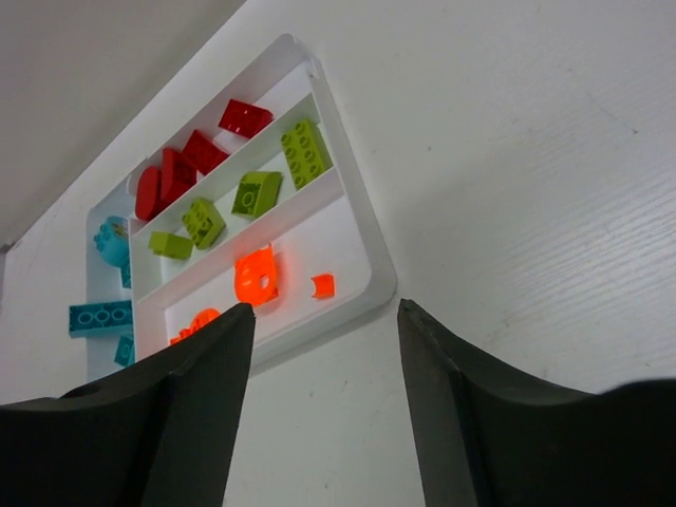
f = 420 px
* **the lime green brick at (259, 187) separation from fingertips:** 244 millimeters
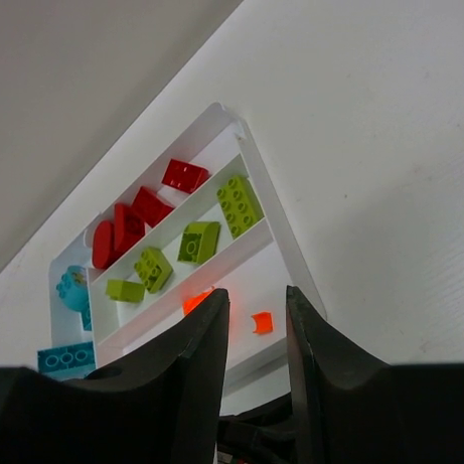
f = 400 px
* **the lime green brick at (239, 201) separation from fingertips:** 239 millimeters
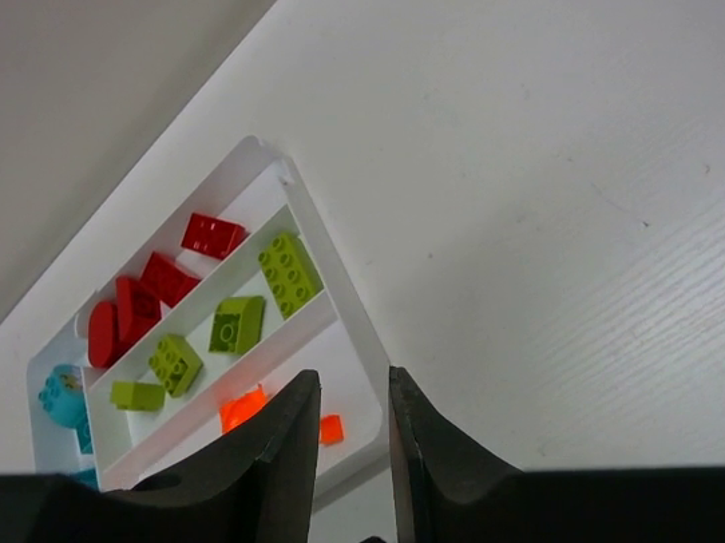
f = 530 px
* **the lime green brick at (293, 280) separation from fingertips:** 225 millimeters
